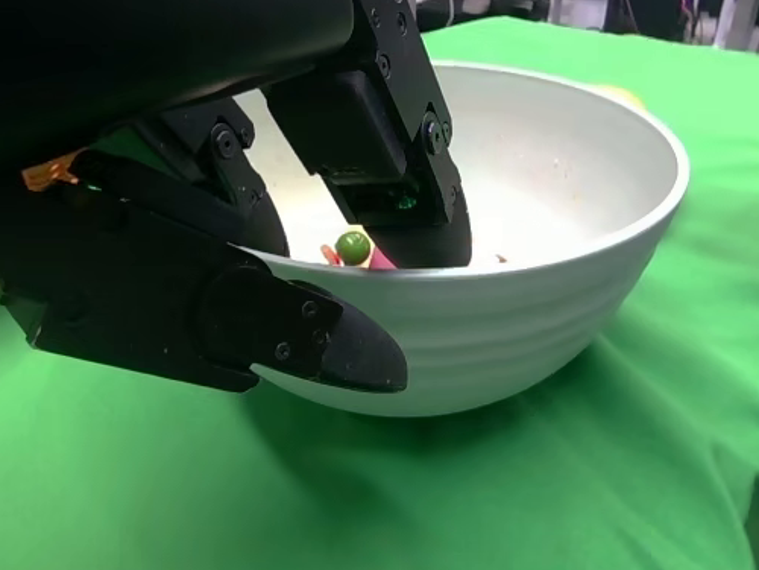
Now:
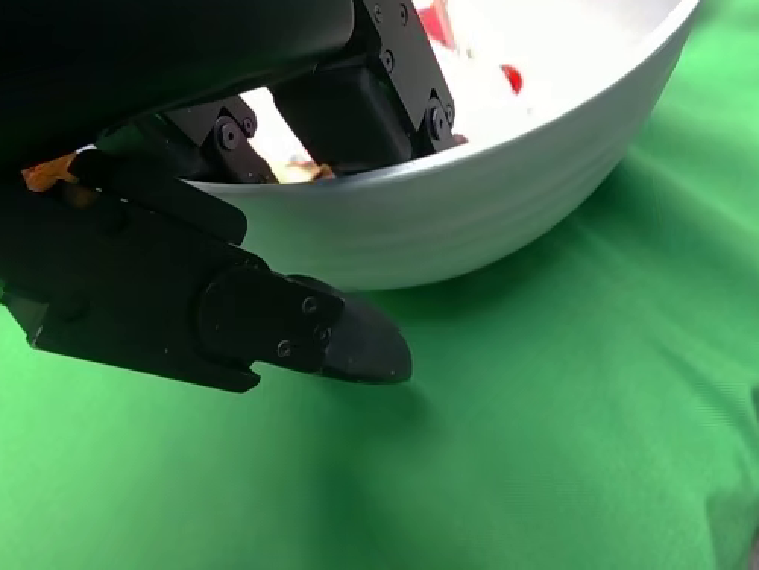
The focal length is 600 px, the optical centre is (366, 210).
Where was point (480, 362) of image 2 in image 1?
[447, 516]
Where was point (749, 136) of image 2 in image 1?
[698, 344]
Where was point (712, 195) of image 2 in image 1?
[666, 392]
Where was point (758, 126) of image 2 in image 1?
[705, 338]
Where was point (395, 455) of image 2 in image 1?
out of view
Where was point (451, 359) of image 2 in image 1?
[420, 509]
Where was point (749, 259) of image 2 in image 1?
[697, 456]
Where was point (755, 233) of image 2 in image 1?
[702, 433]
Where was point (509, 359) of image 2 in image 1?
[475, 518]
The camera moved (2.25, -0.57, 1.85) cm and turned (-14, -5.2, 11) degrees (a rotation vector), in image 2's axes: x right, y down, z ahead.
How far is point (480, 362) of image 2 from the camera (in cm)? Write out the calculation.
In image 1: (447, 516)
Lens distortion: small
Corrected for the turn = (447, 516) rotated by (14, 5.2, -11) degrees = (534, 329)
Disparity in x = 534 − 480 = 54 px
Pixels from centre = 534 − 366 = 168 px
Depth = (focal length × move right − pixels from centre × move ahead) / disparity = (600 × 2.25 − 168 × 1.85) / 54 = (1350 − 310.8) / 54 = 1039.2 / 54 = 19.2 cm
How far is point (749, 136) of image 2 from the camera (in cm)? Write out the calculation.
In image 1: (698, 344)
Lens distortion: small
Corrected for the turn = (698, 344) rotated by (14, 5.2, -11) degrees = (775, 126)
Disparity in x = 775 − 749 = 26 px
Pixels from centre = 775 − 366 = 409 px
Depth = (focal length × move right − pixels from centre × move ahead) / disparity = (600 × 2.25 − 409 × 1.85) / 26 = (1350 − 756.65) / 26 = 593.35 / 26 = 22.8 cm
